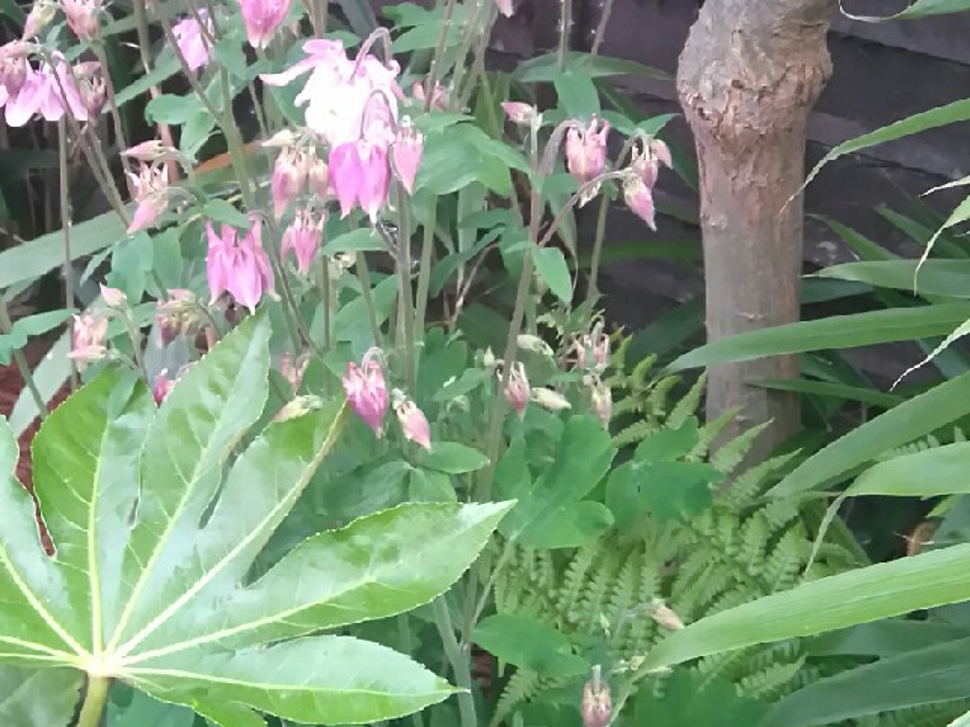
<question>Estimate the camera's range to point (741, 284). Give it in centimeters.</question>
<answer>123.0 cm</answer>
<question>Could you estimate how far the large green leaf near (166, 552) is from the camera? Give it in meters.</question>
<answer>0.705 m</answer>
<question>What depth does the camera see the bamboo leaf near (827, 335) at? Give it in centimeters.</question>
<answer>113.9 cm</answer>
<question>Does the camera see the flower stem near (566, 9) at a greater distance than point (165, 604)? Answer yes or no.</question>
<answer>Yes</answer>
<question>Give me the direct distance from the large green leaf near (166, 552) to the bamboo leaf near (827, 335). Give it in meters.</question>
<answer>0.576 m</answer>
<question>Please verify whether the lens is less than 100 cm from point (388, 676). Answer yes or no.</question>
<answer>Yes</answer>
